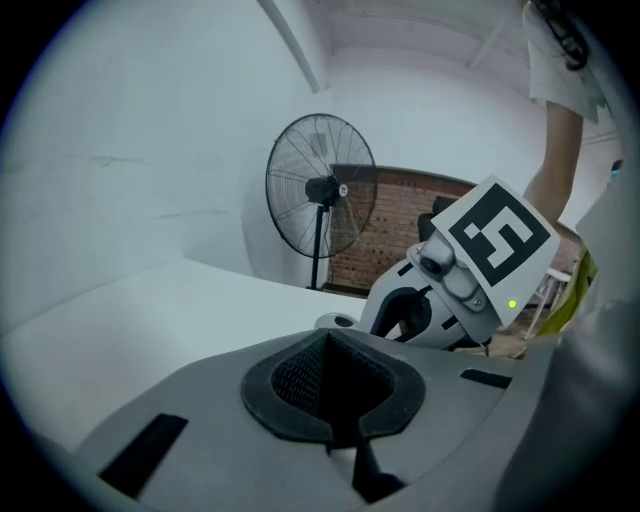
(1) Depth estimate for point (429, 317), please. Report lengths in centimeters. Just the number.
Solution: 11.2
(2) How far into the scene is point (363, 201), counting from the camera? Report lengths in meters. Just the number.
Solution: 0.990
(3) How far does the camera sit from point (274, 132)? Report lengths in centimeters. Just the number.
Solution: 71.9
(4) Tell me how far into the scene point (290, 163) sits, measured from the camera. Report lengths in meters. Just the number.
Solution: 0.602
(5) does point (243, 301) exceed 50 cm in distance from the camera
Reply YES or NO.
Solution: NO.
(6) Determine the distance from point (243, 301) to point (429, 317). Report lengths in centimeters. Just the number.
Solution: 27.1
